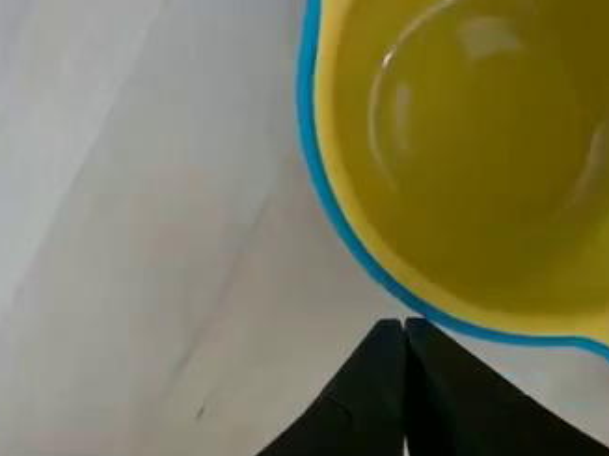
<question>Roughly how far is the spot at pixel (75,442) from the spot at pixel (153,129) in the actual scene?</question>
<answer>Approximately 0.088 meters.</answer>
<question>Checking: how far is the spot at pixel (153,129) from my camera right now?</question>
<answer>Approximately 0.158 meters.</answer>
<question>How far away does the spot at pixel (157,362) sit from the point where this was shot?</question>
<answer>Approximately 0.164 meters.</answer>
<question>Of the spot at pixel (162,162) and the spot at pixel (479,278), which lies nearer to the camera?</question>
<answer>The spot at pixel (479,278).</answer>
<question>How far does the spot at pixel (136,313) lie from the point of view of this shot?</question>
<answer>Approximately 0.163 meters.</answer>
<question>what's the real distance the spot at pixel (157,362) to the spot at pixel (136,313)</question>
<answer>Approximately 0.014 meters.</answer>
